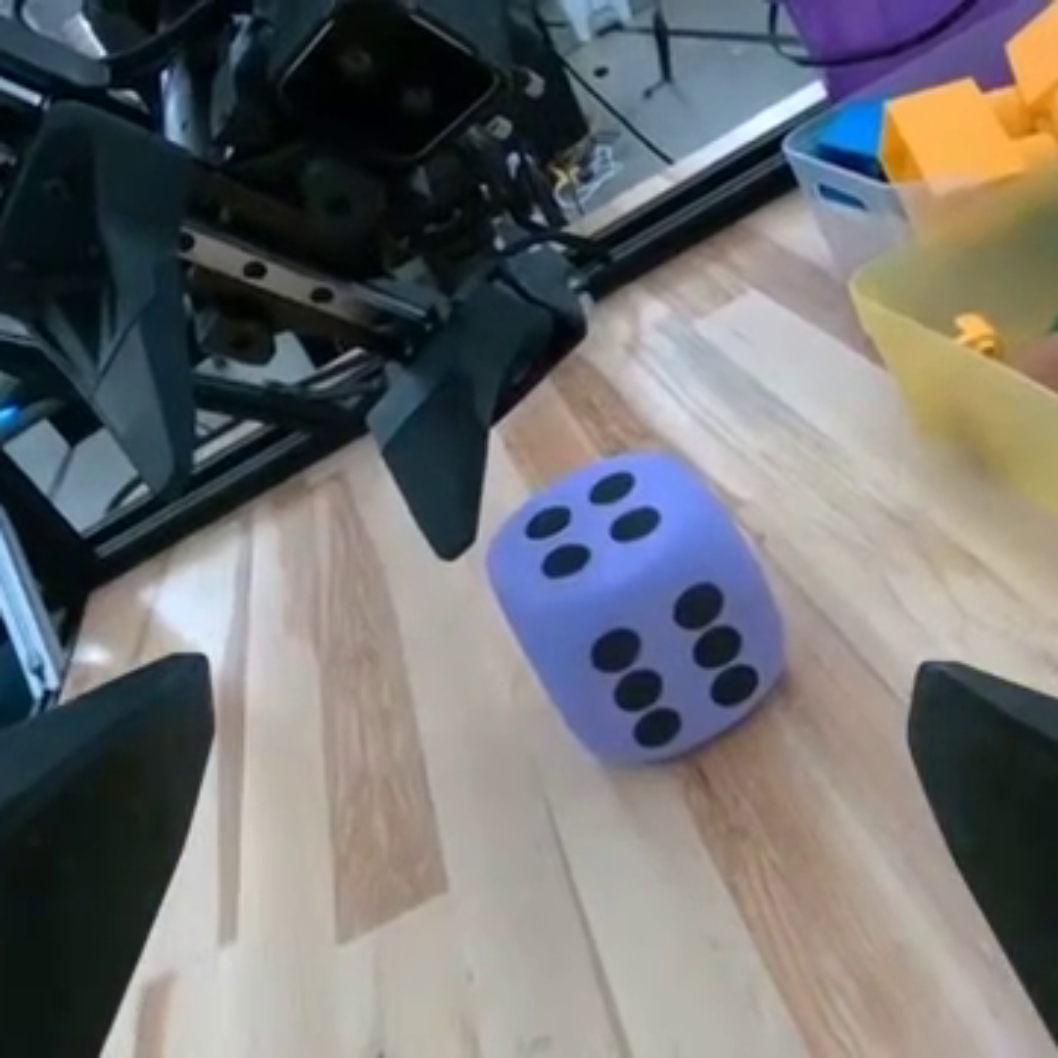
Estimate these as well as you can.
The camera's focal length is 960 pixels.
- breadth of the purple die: 77 mm.
